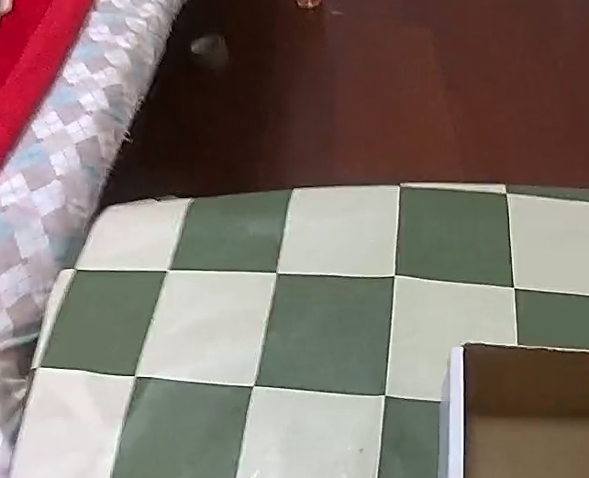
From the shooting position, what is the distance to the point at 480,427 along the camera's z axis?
0.899 feet

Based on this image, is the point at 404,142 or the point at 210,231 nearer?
the point at 210,231

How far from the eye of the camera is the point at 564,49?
4.148ft

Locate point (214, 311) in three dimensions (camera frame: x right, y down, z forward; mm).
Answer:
(-50, 44, 347)

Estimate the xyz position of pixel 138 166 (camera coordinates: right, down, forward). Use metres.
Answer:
(-0.319, -0.159, 1.133)

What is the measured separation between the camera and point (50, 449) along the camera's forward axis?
0.985 ft

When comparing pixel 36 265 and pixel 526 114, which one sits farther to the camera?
pixel 526 114

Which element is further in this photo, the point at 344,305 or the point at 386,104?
the point at 386,104

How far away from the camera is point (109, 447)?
297 mm

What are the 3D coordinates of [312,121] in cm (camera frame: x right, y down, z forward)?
(3.5, -24.4, 114.6)

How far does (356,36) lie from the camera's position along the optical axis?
4.441 feet

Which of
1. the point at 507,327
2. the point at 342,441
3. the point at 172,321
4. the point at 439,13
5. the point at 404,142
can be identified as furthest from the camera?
the point at 439,13

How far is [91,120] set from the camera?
1.711ft

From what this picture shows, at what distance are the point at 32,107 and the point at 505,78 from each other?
1.024 m

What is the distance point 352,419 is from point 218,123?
3.218 ft

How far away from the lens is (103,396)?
318 millimetres

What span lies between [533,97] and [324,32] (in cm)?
54.2

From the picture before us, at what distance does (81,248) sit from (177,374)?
14.3cm

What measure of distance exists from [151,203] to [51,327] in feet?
0.394

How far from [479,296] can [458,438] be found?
0.447 ft

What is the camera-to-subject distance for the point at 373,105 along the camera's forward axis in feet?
3.799

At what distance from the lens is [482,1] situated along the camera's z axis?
1.441m

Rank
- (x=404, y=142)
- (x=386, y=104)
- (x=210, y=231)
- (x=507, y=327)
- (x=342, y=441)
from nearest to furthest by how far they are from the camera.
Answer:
(x=342, y=441) < (x=507, y=327) < (x=210, y=231) < (x=404, y=142) < (x=386, y=104)
